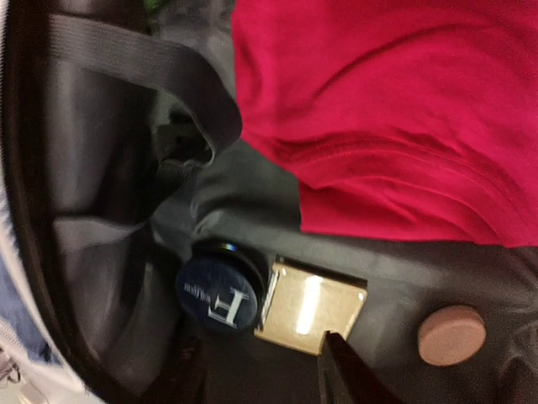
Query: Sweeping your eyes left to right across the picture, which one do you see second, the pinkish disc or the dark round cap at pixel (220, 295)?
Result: the pinkish disc
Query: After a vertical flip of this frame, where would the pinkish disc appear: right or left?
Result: right
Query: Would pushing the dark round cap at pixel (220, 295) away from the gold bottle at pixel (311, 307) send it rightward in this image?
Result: no
